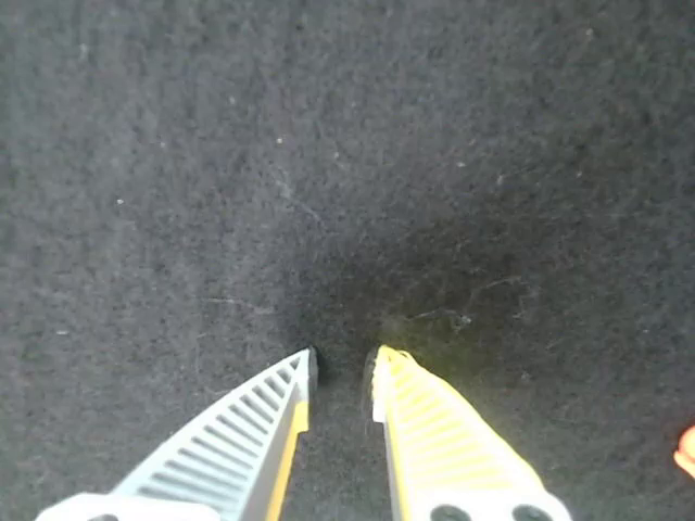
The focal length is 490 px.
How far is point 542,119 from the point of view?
0.107 meters

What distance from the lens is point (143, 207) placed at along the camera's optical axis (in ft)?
0.402

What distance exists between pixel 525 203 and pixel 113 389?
5.01 inches

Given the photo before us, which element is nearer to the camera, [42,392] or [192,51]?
[192,51]

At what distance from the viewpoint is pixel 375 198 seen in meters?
0.117

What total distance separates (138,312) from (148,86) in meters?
0.061

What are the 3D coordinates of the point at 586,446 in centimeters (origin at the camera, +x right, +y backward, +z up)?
(7.4, -14.5, -5.6)

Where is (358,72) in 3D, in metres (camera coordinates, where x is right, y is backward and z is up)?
(0.005, -0.106, 0.039)

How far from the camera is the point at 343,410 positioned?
5.75 inches

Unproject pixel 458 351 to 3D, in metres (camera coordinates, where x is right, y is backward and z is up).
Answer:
(0.034, -0.134, -0.026)

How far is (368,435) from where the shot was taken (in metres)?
0.150

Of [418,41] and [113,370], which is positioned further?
[113,370]

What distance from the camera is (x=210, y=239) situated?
0.411 feet

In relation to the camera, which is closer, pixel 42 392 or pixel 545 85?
pixel 545 85

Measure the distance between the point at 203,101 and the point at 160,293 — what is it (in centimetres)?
5.3

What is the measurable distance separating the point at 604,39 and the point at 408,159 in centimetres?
4.5

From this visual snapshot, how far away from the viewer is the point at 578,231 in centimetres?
11.8

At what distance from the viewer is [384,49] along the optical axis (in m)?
0.103

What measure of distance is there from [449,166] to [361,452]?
3.65 inches

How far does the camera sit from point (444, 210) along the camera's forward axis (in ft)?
0.386

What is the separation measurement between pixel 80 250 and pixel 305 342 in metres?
0.064
